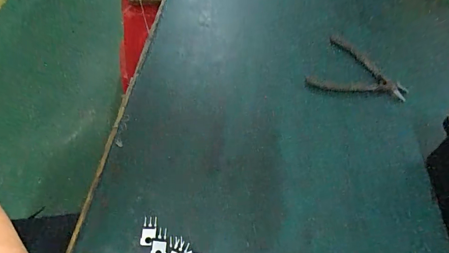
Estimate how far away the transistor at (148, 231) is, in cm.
32.1
